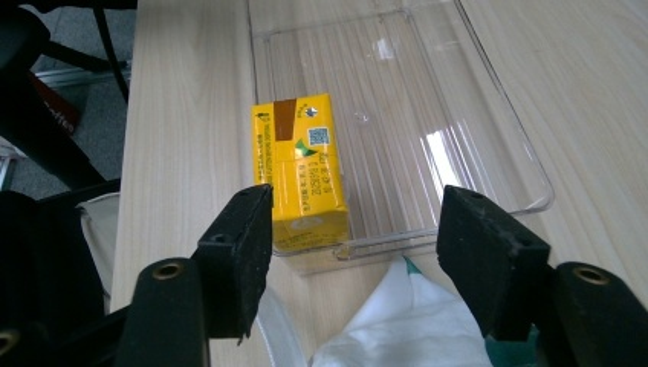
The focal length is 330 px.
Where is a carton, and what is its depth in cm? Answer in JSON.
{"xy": [301, 172], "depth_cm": 14.9}
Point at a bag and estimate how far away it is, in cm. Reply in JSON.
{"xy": [398, 328], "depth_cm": 18.4}
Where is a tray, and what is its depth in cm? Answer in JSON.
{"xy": [495, 124], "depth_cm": 28.2}
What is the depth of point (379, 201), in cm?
26.0
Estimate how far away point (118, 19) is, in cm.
131.4
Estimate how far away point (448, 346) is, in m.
0.162
